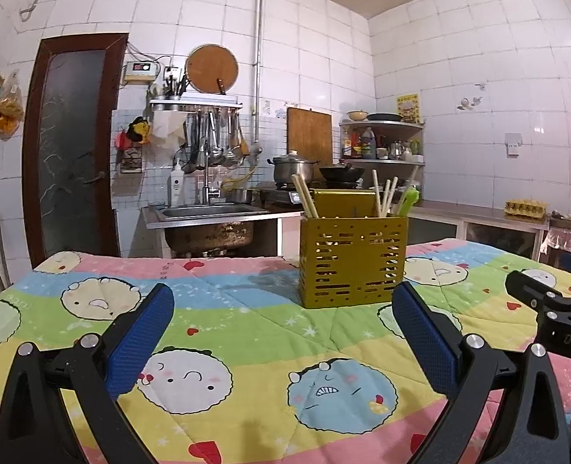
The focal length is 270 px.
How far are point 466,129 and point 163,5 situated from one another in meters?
2.440

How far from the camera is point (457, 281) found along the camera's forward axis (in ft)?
1.314

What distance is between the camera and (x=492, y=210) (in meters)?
1.429

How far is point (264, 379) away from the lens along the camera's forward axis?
0.222 metres

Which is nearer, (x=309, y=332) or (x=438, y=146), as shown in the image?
(x=309, y=332)

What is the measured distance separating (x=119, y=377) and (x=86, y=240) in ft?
5.544

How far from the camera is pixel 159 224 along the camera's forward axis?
975mm

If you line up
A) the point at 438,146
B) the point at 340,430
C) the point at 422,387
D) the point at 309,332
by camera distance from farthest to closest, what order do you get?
the point at 438,146 → the point at 309,332 → the point at 422,387 → the point at 340,430

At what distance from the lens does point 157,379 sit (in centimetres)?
20.1

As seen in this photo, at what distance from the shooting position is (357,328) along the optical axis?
0.997ft

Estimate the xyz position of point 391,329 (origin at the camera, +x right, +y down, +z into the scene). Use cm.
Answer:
(12.8, 12.1, 29.1)

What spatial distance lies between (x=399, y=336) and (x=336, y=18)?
2.750 metres

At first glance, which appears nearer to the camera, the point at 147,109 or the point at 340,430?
the point at 340,430

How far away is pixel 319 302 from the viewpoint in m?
0.368

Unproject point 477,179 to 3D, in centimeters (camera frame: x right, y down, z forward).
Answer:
(149.5, -37.2, 164.0)

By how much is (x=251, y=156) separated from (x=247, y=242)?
673mm

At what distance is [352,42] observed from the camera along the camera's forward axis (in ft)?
6.807

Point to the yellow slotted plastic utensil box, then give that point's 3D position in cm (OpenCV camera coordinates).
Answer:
(353, 262), at (9.4, 4.3, 36.1)

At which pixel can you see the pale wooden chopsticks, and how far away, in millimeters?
(385, 198), 437 millimeters
